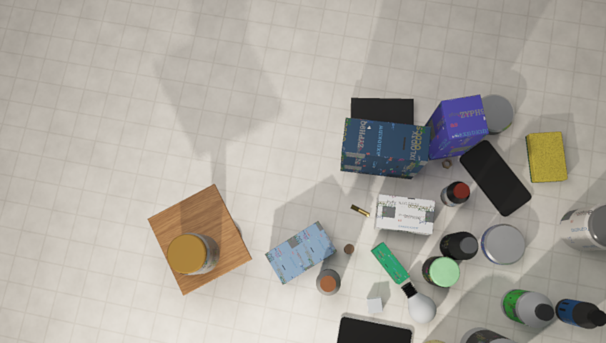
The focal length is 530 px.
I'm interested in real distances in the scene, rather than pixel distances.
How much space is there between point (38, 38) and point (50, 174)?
13.30 inches

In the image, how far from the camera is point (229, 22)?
4.077 ft

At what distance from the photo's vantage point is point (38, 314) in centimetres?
115.8

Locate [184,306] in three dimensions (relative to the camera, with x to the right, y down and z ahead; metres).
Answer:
(-0.258, 0.294, 1.141)

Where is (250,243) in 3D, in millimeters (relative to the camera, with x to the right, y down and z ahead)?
(-115, 158, 1155)

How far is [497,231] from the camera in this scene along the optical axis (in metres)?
1.093

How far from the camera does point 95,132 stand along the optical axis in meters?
1.218

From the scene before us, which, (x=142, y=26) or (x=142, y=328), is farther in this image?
(x=142, y=26)

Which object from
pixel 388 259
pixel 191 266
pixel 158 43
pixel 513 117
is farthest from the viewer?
pixel 158 43

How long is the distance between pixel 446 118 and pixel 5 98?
101.1 cm

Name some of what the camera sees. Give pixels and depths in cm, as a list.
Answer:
- jar (441,271): 102.5 cm
- can (503,244): 108.8 cm
- bottle (455,194): 104.5 cm

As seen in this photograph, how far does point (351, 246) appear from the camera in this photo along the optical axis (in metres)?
1.067

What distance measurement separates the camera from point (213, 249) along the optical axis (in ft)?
3.015

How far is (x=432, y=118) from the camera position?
106.0 cm

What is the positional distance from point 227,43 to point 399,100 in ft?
1.385

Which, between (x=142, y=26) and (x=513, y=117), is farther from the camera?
(x=142, y=26)

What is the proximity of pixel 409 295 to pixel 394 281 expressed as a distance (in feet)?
0.137

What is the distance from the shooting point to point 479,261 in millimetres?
1119
